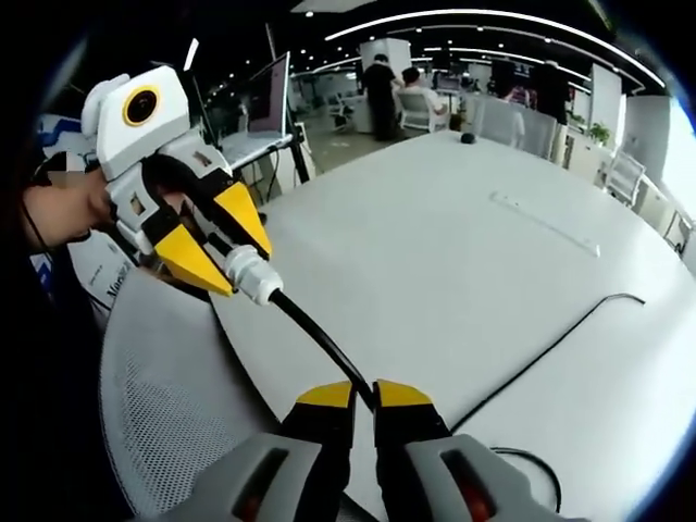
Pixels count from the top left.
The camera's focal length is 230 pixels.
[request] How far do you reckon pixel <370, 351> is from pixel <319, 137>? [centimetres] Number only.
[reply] 453.1
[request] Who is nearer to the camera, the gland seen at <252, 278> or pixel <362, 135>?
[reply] gland seen at <252, 278>
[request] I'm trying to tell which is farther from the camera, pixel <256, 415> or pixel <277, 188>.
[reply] pixel <277, 188>
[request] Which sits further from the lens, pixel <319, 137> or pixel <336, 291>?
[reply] pixel <319, 137>
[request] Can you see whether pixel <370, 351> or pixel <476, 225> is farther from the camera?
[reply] pixel <476, 225>
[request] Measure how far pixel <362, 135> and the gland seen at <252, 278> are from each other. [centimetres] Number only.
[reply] 414.4
